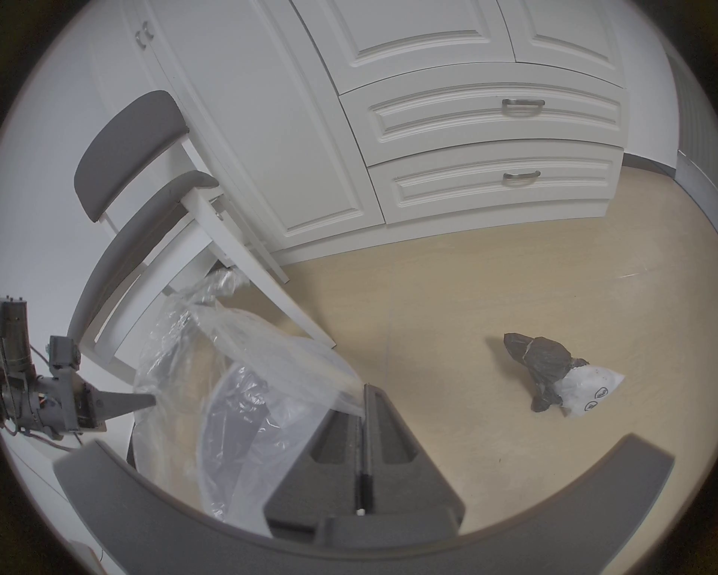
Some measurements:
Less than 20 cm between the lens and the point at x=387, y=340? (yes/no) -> No.
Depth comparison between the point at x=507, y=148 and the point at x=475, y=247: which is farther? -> point at x=475, y=247
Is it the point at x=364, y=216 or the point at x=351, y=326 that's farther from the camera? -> point at x=364, y=216
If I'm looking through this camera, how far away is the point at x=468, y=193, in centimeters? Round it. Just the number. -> 45
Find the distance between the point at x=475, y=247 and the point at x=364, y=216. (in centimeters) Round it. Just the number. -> 33
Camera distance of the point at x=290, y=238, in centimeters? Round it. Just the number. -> 66
